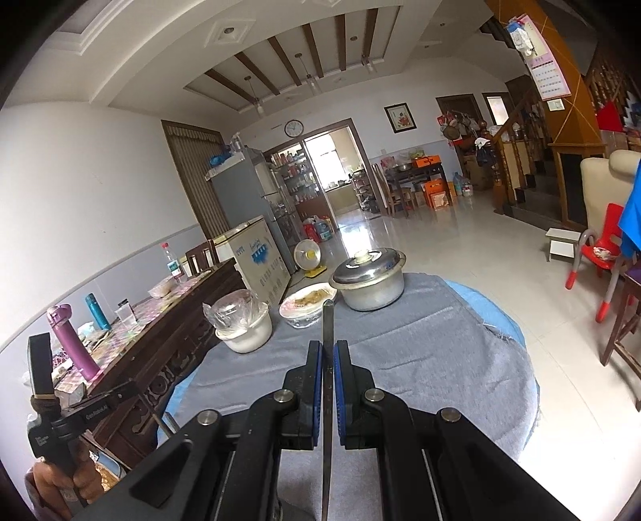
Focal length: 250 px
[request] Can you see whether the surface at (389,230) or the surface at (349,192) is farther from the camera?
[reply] the surface at (349,192)
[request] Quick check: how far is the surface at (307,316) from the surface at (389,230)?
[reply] about 3.18 m
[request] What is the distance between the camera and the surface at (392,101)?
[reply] about 3.66 m
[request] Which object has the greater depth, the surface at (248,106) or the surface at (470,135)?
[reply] the surface at (470,135)
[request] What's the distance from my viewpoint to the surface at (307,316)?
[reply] about 0.71 m
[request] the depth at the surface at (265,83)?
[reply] about 2.61 m
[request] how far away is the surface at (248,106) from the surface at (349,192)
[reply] about 2.64 m
